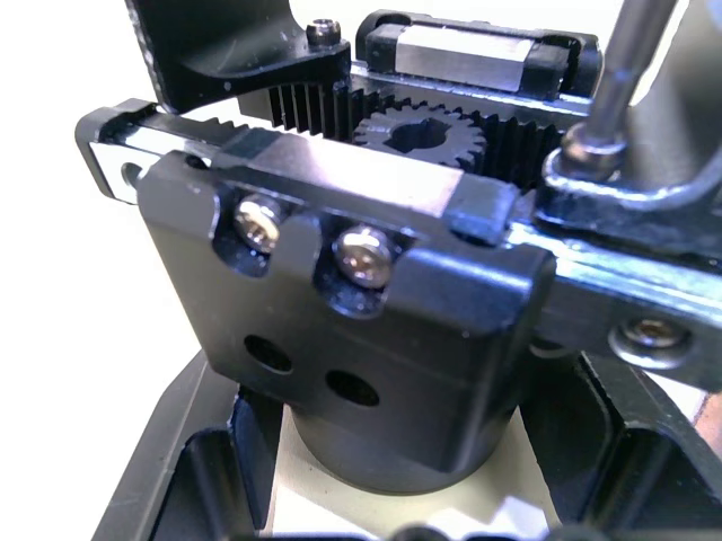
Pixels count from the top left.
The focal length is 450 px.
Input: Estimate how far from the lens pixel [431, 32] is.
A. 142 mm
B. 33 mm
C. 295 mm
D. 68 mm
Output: D
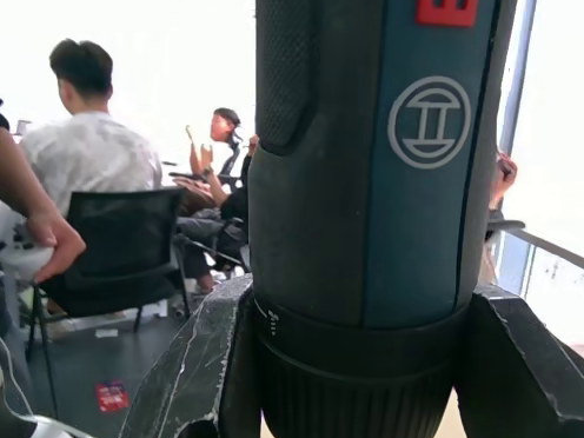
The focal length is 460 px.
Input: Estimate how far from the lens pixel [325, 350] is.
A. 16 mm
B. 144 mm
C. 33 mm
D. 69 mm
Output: D
